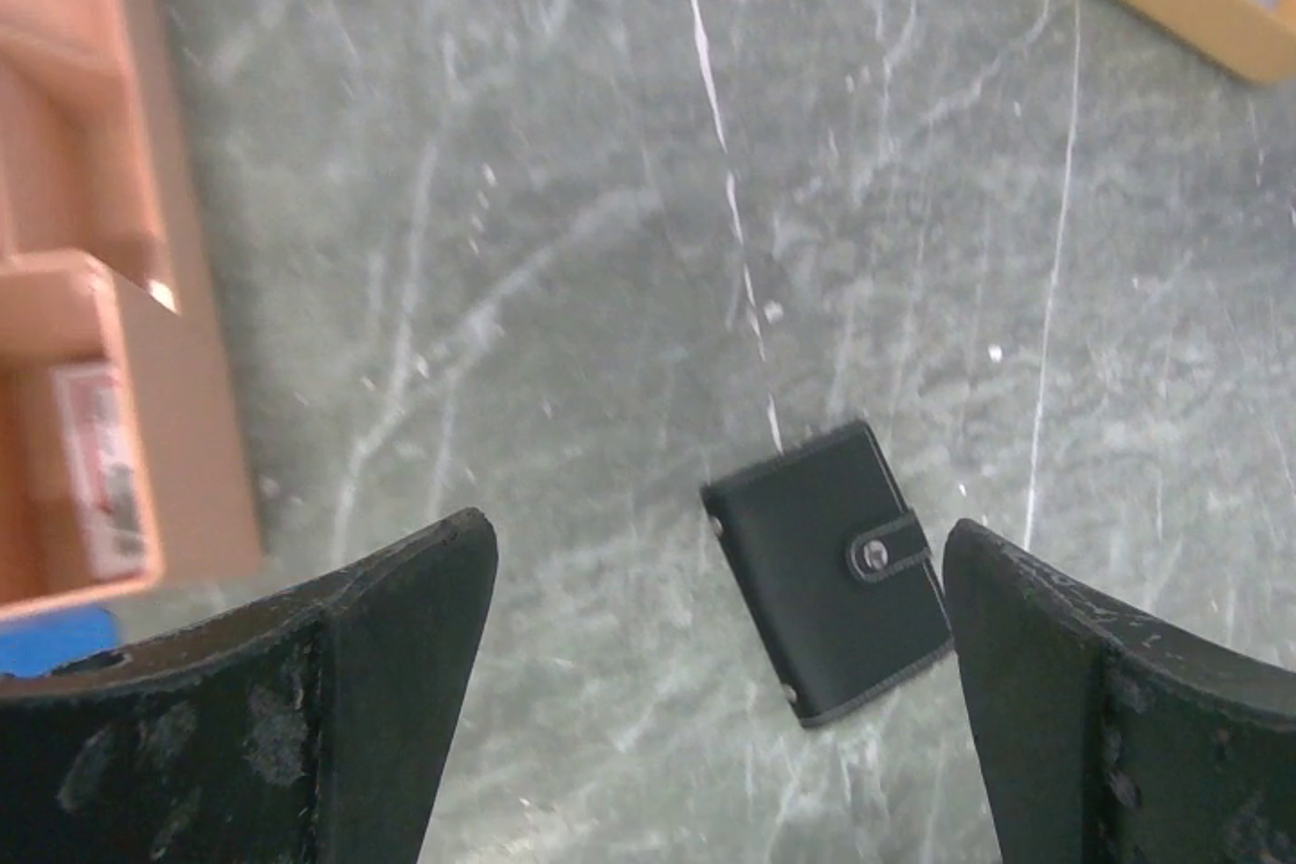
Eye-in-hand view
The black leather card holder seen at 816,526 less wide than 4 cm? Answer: No.
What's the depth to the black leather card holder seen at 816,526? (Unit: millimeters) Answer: 313 mm.
